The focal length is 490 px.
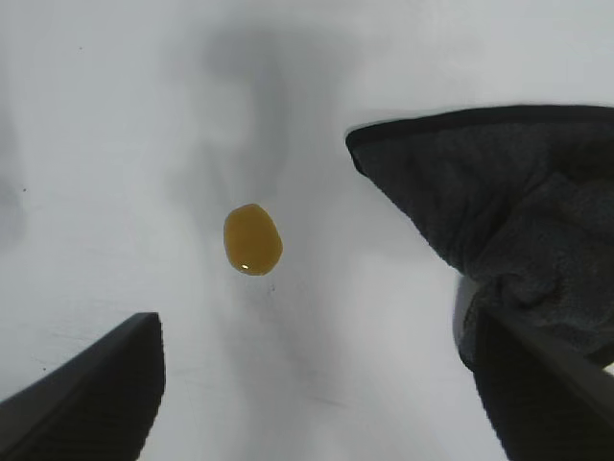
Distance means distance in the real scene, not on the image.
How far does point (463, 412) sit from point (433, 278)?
0.069m

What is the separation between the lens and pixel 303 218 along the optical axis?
0.283 m

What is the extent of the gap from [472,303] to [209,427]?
0.183 m

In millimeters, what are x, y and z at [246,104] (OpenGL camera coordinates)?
(-38, 69, -295)

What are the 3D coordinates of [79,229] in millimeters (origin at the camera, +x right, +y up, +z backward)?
(-163, -7, -350)

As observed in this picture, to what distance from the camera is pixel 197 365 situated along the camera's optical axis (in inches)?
12.40

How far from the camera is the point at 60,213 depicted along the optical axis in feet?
1.166

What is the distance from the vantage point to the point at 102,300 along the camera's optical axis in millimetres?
346

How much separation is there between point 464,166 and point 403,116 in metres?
0.042

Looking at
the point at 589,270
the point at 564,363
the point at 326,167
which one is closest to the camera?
the point at 564,363

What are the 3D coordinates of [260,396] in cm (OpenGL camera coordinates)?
(-3.0, -10.6, -29.7)

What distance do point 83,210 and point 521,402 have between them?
32.6 centimetres

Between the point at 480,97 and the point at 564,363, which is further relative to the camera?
the point at 480,97

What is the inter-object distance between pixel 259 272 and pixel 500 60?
171 millimetres

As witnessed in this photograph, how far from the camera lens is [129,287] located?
13.20 inches

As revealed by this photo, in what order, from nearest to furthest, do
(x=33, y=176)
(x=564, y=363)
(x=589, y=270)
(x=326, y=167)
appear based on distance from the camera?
(x=564, y=363)
(x=589, y=270)
(x=326, y=167)
(x=33, y=176)

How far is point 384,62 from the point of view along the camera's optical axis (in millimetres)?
262

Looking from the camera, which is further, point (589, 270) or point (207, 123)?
point (207, 123)

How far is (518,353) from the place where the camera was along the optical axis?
3.68 inches

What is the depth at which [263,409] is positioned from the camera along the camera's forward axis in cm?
29.7

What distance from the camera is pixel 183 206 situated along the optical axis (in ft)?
1.035

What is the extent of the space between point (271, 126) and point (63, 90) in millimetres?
165
